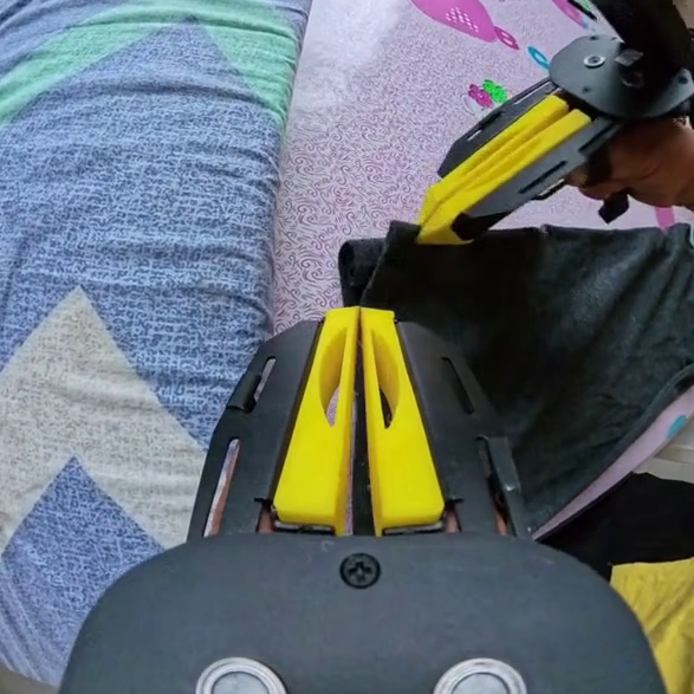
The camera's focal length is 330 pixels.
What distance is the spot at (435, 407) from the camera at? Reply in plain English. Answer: 0.084 m or so.
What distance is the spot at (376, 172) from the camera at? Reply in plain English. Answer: 0.284 m or so.
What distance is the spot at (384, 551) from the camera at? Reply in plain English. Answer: 0.052 m or so.
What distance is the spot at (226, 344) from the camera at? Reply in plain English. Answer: 0.185 m or so.
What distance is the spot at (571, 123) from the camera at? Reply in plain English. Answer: 0.107 m or so.
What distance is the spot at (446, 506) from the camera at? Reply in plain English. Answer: 0.066 m or so.
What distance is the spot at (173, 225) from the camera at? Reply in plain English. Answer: 0.174 m, roughly.
